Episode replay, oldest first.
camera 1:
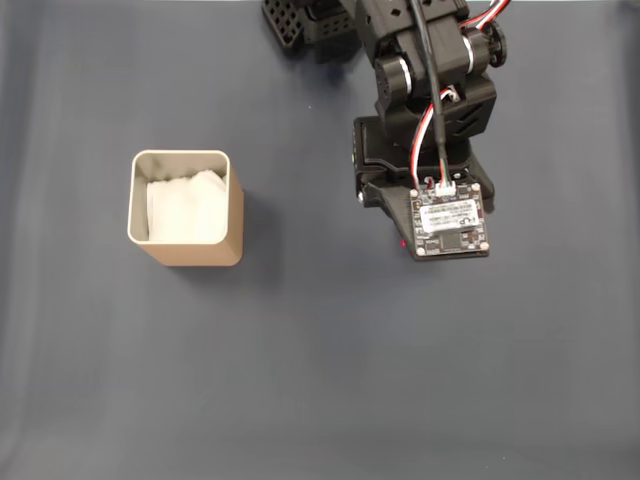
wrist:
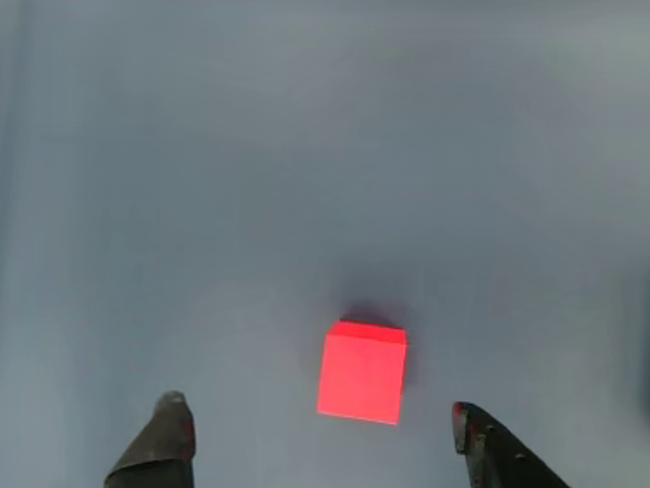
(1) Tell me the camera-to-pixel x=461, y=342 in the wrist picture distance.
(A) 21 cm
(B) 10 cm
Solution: (A) 21 cm
